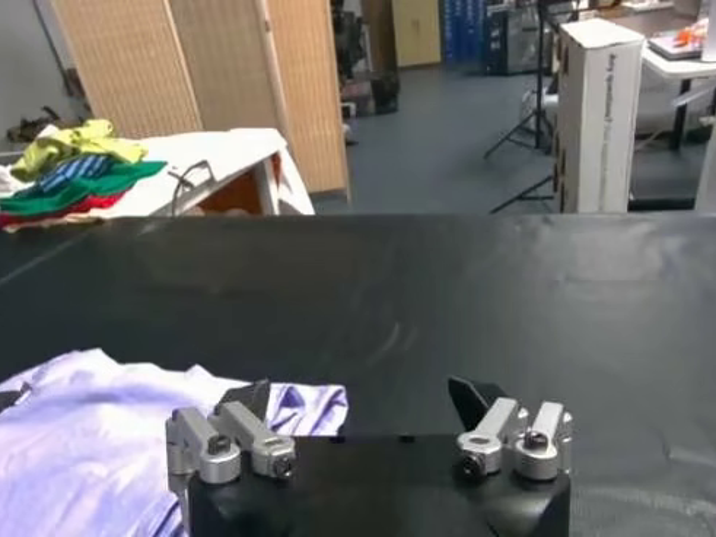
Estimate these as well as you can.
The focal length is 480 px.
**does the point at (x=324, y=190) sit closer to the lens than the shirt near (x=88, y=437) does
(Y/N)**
N.

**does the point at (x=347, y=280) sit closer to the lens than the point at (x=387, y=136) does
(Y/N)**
Y.

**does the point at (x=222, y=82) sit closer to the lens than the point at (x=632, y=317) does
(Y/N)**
N.

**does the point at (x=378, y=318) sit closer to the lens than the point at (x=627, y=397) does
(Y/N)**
N.

